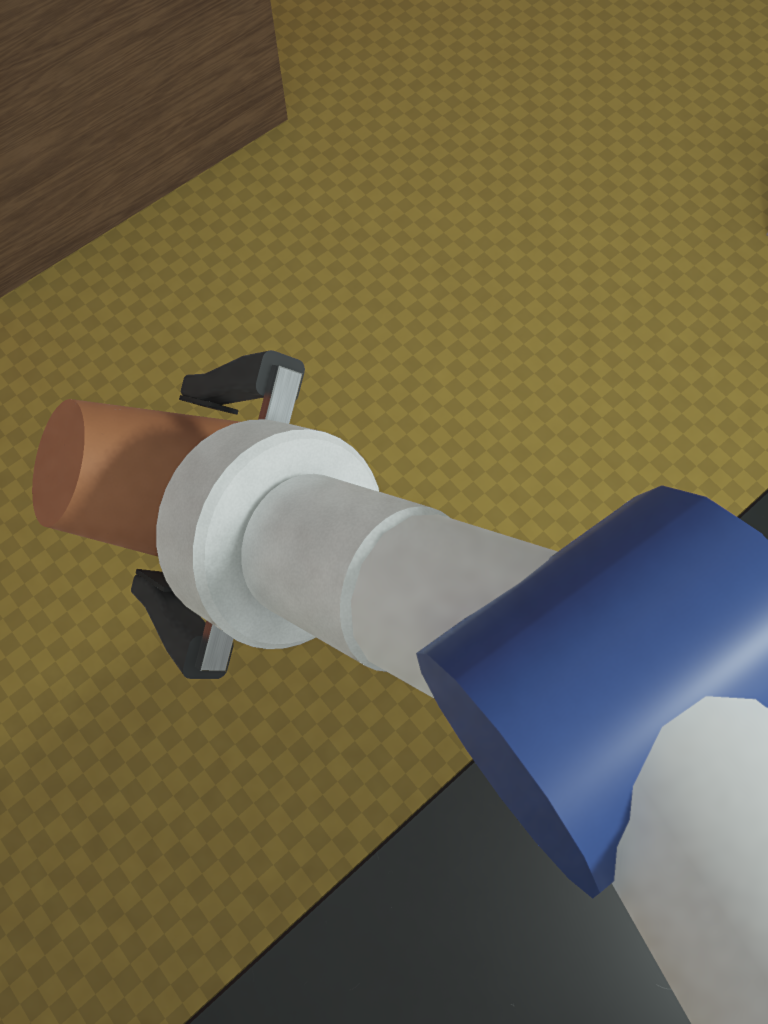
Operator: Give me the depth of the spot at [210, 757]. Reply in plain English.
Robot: As far as I can tell, the spot at [210, 757] is 1.44 m from the camera.
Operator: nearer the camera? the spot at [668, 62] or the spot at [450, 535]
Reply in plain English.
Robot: From the camera's viewpoint, the closer of the spot at [668, 62] and the spot at [450, 535] is the spot at [450, 535].
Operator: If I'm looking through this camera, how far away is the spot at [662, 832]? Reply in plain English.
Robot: The estimated depth of the spot at [662, 832] from the camera is 0.14 m.
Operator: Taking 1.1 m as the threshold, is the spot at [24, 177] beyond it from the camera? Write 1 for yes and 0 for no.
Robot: 1
